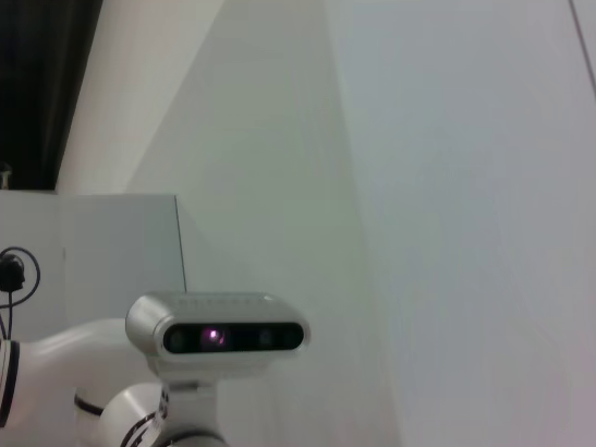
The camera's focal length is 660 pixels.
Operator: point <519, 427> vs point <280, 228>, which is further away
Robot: point <280, 228>
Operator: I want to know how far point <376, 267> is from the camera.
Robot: 35.3 inches
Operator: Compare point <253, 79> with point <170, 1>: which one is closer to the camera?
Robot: point <253, 79>
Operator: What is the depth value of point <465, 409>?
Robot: 29.4 inches
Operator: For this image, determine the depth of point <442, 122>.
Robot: 30.0 inches
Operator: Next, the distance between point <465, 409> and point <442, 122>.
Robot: 12.8 inches
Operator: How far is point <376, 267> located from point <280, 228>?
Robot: 25.0 inches
